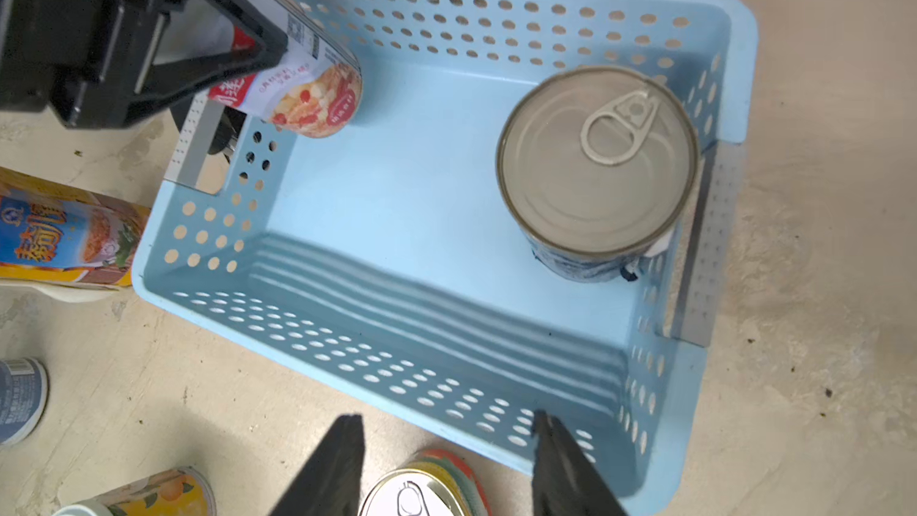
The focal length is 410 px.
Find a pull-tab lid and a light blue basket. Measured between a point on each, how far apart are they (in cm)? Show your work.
Pull-tab lid: at (597, 147), depth ~ 16.5 cm
Light blue basket: at (369, 271), depth ~ 29.4 cm
Difference across the image ~ 13.2 cm
Depth difference = 29.4 - 16.5 = 12.9 cm
Total distance = sqrt(difference across the image**2 + depth difference**2) = sqrt(13.2**2 + 12.9**2) = 18.5 cm
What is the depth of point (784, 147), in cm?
24.1
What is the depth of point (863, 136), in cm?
23.1
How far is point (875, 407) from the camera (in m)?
0.205
